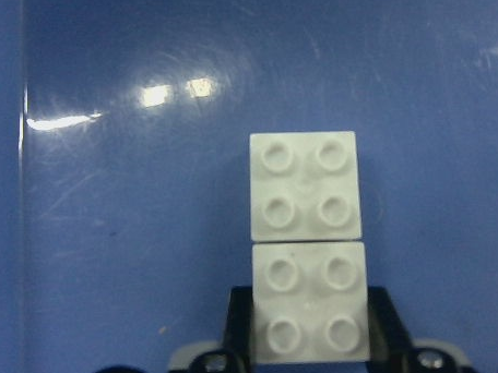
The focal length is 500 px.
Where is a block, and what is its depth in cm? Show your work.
Location: (304, 173)
Opposite edges: (303, 133), (306, 240)
Span in the image = √((306 − 303)² + (240 − 133)²) = 107 px
True span ≈ 3.1 cm
Distance = focal length × true span / span in the image = 500 × 3.1 / 107 = 14.5 cm
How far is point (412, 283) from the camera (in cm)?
16.0
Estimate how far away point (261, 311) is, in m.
0.139
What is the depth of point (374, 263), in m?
0.162
